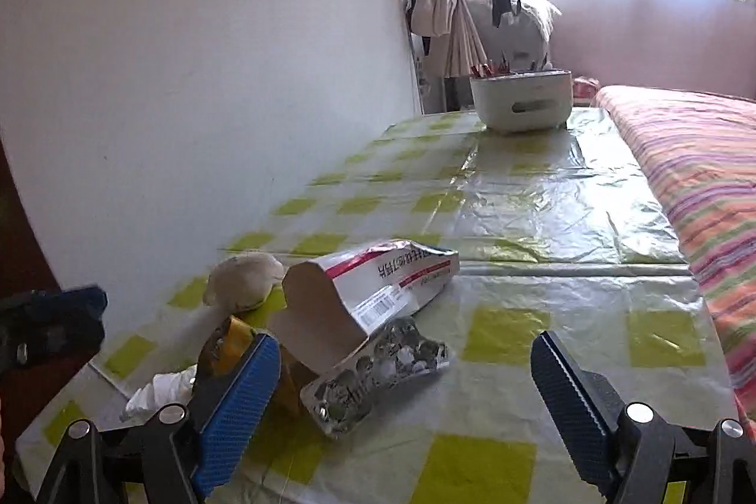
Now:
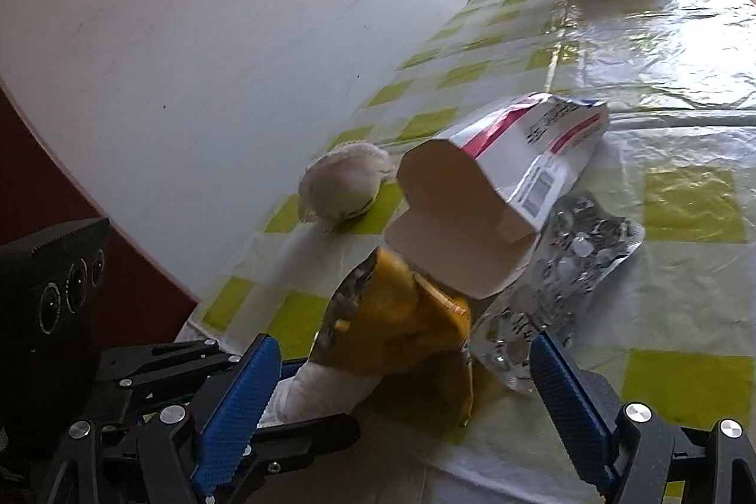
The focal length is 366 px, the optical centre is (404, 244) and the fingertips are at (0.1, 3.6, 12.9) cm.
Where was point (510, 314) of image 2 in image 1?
[335, 385]
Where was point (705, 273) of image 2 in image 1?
[506, 385]
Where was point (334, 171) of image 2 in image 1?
[239, 271]
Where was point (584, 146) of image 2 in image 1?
[431, 285]
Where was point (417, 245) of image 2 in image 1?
[283, 333]
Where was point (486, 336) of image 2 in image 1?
[314, 395]
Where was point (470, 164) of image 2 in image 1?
[329, 283]
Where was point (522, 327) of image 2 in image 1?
[343, 396]
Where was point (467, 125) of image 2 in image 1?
[339, 254]
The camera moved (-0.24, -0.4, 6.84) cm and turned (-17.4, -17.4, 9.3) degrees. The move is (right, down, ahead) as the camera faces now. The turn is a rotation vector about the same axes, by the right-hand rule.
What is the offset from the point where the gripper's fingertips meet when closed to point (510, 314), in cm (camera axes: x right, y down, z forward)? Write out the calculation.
Match in image 1: (335, 385)
Lens distortion: too large to triangulate
Depth ≈ 14.5 cm
Right of the camera ≈ 4.4 cm
Down from the camera ≈ 2.9 cm
Offset = (right, down, depth) − fingertips = (4.4, 2.9, 14.5) − (0.1, 3.6, 12.9) = (4.3, -0.7, 1.6) cm
Between the fingers? no
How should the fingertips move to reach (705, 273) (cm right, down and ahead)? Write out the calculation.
Match in image 1: (506, 385)
Lens distortion: too large to triangulate
Depth ≈ 11.8 cm
Right of the camera ≈ 13.1 cm
Down from the camera ≈ 1.3 cm
Offset = (right, down, depth) − fingertips = (13.1, 1.3, 11.8) − (0.1, 3.6, 12.9) = (13.0, -2.3, -1.1) cm
Between the fingers? no
